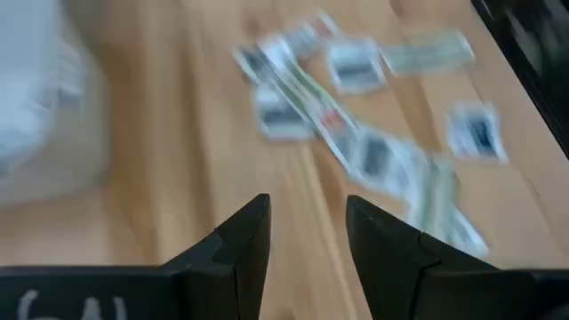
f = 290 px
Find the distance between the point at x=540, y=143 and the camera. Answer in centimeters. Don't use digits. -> Twenty-six centimetres
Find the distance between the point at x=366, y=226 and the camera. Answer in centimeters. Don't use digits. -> Nine centimetres
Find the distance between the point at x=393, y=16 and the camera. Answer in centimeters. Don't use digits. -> Thirty-one centimetres
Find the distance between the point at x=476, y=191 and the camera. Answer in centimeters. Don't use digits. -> Twenty-four centimetres
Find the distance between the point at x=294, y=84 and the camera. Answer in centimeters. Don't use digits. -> Twenty-seven centimetres
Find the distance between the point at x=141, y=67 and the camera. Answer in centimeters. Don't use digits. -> Twenty-seven centimetres
